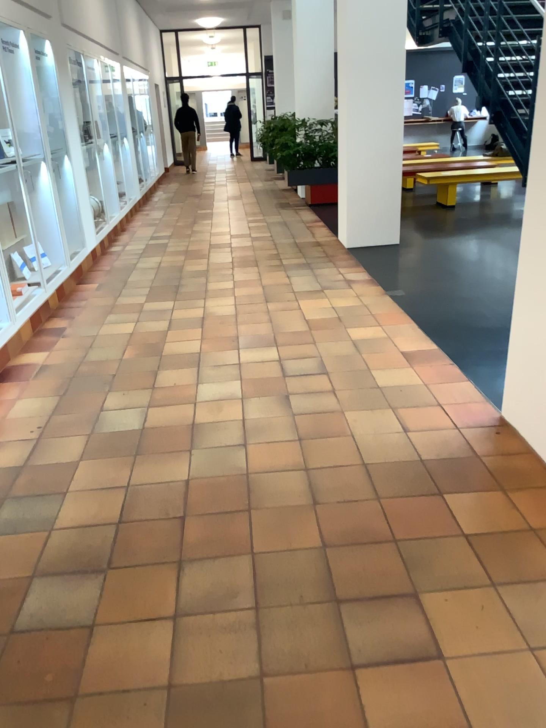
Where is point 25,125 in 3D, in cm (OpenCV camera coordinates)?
(-187, -175, 458)

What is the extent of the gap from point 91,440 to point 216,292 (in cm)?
232

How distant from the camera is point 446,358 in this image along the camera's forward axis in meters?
3.57

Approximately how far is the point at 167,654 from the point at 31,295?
347 centimetres

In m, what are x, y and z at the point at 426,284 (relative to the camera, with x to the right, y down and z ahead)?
(1.25, -0.58, 4.86)

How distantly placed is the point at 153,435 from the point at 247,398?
57 cm

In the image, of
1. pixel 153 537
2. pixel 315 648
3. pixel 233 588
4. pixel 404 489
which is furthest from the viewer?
pixel 404 489

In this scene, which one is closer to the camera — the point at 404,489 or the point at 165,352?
the point at 404,489

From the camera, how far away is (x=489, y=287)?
4.71 meters

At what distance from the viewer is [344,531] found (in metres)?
2.18

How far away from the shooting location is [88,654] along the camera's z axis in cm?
175

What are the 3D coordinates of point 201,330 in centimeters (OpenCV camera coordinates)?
(-49, -18, 423)

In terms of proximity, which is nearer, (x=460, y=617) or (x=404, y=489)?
(x=460, y=617)

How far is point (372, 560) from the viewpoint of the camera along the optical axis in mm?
2037

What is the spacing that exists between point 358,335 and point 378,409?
1.01 m

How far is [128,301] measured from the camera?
4.91 metres

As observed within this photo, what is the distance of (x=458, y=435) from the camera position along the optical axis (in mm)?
2773

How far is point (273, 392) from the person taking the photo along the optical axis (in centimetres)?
328

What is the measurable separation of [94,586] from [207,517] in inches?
18.9

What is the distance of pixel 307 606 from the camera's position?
187cm

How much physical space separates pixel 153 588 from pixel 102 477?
0.74m

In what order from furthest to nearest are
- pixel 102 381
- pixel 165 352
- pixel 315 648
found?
pixel 165 352 → pixel 102 381 → pixel 315 648

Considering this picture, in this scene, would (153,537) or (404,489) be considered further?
(404,489)
